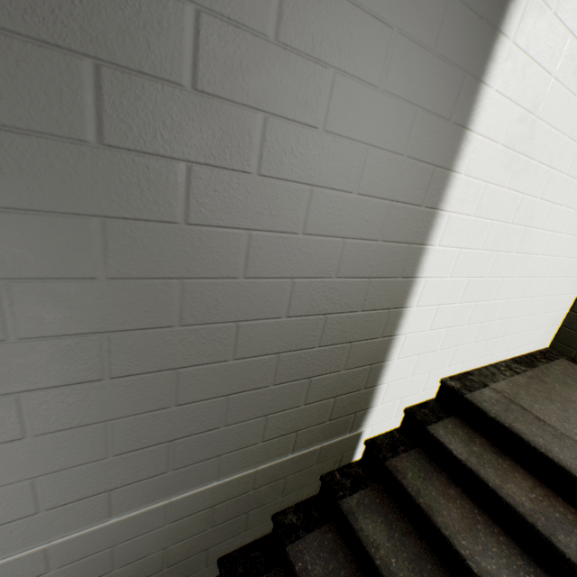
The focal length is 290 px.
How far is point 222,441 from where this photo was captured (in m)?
1.24

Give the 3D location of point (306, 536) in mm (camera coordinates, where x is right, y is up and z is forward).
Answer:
(102, -1370, 1591)

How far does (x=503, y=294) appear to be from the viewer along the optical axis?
1.99m

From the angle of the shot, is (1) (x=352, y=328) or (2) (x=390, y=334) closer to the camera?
(1) (x=352, y=328)

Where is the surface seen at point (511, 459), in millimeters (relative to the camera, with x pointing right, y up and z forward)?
(1300, -995, 1681)

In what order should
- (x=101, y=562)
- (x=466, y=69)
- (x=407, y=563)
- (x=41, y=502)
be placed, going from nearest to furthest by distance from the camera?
(x=41, y=502) → (x=466, y=69) → (x=101, y=562) → (x=407, y=563)

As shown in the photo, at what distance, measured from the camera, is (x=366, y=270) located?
1.26 meters

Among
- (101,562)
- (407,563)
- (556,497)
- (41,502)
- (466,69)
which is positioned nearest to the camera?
(41,502)

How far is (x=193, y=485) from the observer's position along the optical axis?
126cm

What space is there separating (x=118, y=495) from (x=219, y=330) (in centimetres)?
75

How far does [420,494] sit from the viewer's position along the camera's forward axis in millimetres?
1564

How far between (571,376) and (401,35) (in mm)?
2940

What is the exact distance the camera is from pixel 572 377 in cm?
240

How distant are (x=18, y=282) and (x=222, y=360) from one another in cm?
62

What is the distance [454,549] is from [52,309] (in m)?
1.92

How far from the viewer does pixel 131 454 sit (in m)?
1.05

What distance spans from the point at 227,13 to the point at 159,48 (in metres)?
0.19

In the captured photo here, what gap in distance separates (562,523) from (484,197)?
1.60 m

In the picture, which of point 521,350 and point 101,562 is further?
point 521,350

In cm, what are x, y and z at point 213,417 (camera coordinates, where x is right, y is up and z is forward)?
(-30, -52, 117)

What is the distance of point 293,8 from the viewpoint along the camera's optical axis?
2.46ft

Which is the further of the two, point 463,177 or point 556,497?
point 556,497

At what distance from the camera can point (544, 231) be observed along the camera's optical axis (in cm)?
192
